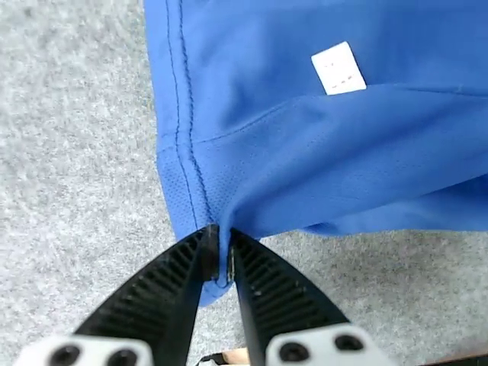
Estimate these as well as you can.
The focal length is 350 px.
Hey, how wide's the small white label at x=338, y=69?

About 0.7 inches.

